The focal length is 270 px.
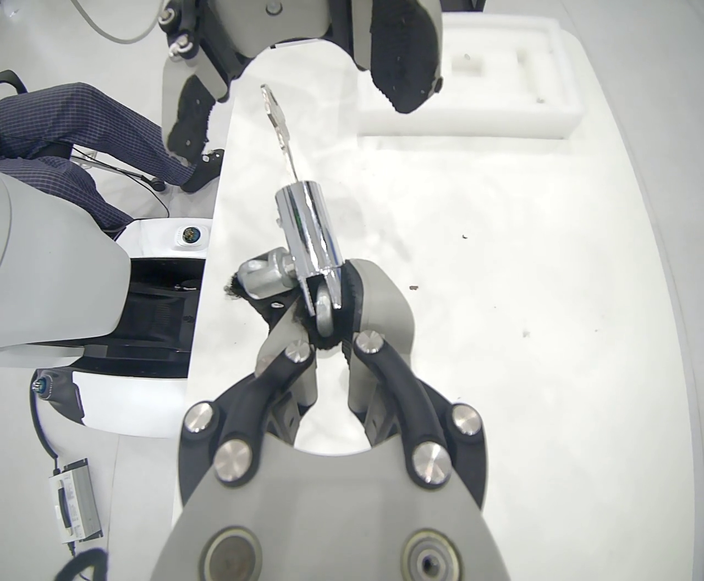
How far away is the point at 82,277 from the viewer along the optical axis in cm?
33.8

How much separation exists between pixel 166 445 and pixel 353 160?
1.12m

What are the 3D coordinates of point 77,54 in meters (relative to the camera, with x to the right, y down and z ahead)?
(-1.917, -1.680, 1.709)

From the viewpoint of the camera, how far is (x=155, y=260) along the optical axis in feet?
2.36

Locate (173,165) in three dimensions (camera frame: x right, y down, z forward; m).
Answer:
(-0.659, -0.463, 1.029)

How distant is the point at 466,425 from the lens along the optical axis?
0.223 feet

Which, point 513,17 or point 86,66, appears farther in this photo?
point 86,66

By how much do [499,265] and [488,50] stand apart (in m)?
0.33

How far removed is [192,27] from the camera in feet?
0.36

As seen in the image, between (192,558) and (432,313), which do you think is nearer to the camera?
(192,558)

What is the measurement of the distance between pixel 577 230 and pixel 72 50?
10.428ft

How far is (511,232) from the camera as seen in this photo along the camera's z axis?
0.32 meters

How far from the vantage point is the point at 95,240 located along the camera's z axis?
0.36 meters

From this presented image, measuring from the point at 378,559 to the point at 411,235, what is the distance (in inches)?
12.96

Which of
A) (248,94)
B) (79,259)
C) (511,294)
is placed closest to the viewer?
(511,294)

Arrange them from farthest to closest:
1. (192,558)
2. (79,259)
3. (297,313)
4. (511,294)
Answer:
1. (79,259)
2. (511,294)
3. (297,313)
4. (192,558)

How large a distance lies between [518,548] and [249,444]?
0.36m

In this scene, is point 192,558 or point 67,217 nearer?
point 192,558

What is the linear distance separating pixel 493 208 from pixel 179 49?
1.160ft

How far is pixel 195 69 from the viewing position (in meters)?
0.13

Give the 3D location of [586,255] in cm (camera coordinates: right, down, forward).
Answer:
(30.5, -3.2, 30.1)

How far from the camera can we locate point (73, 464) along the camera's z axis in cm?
91.1

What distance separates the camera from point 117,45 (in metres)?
1.66
